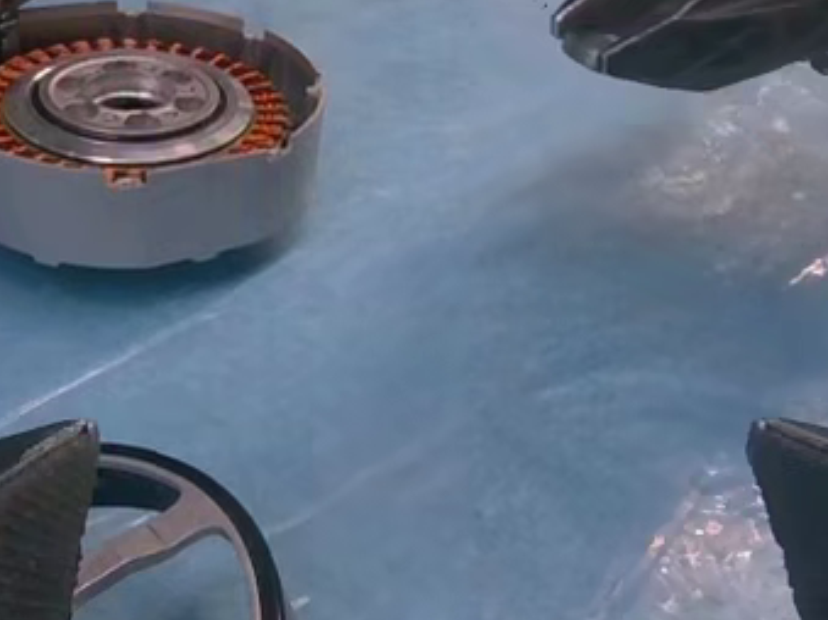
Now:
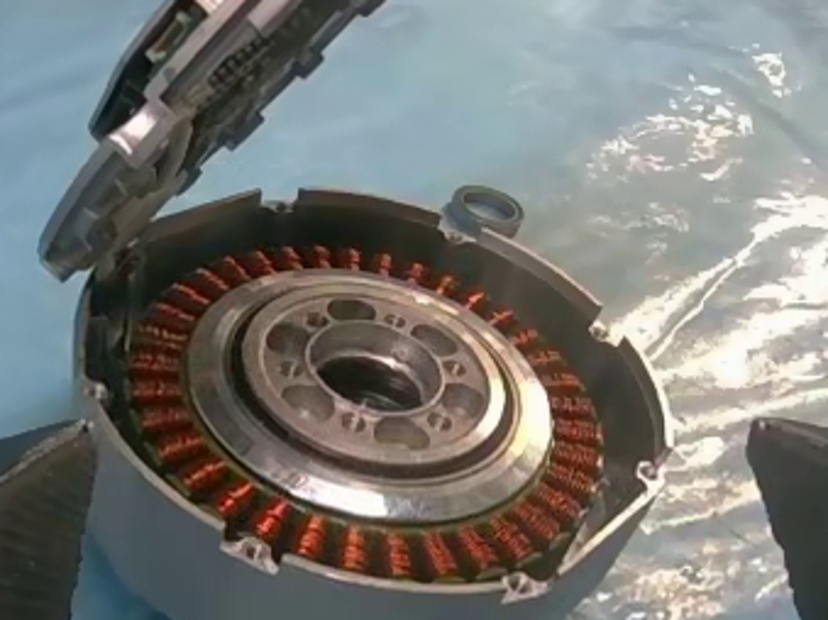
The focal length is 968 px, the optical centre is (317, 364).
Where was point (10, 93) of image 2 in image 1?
hidden
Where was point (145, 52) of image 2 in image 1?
moved
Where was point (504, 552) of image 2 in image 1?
moved
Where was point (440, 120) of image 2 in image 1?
[589, 99]
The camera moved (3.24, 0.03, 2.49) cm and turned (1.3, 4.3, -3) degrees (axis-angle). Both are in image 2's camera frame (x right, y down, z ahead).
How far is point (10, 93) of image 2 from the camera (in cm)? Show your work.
Same point in image 1: hidden, so can't triangulate
Estimated depth ≈ 27.3 cm
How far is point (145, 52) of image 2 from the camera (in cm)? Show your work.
Same point in image 1: it moved, so can't triangulate
Estimated depth ≈ 11.5 cm
